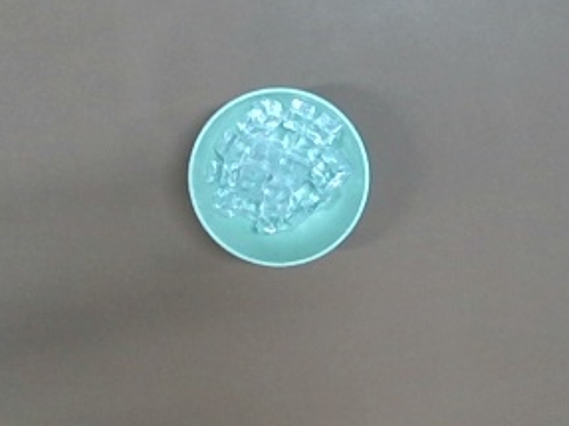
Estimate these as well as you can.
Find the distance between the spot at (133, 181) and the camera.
About 0.624m.

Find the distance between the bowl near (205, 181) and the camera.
About 0.591m.

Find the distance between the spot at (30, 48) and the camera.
About 0.603m.

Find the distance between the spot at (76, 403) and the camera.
About 0.662m.

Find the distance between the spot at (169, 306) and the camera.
About 0.644m.

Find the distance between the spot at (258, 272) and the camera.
About 0.638m.

